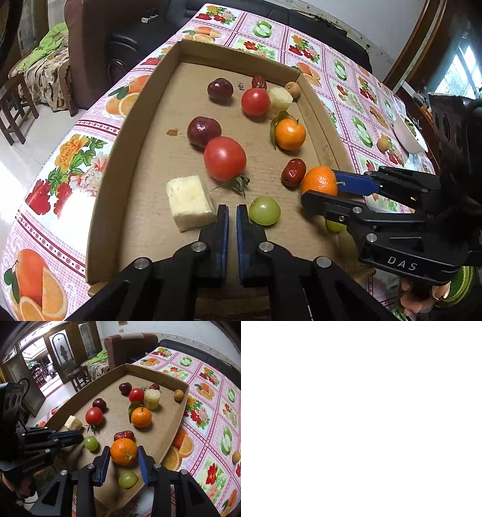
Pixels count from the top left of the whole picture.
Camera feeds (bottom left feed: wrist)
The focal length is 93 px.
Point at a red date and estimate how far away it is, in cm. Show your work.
Position in the image: (123, 435)
Endpoints: (114, 436), (134, 435)
Size in the image = √((134 − 114)² + (436 − 435)²) = 20 px
Real size ≈ 3.0 cm
Depth = focal length × real size / size in the image = 93 × 3.0 / 20 = 13.9 cm
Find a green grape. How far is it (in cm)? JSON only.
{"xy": [128, 479], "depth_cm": 9.9}
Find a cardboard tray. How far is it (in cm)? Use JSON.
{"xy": [156, 376], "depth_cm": 21.4}
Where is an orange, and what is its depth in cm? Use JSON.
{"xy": [123, 451], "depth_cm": 10.3}
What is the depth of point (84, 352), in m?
2.049
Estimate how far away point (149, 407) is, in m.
0.172
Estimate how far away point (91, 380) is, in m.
1.707
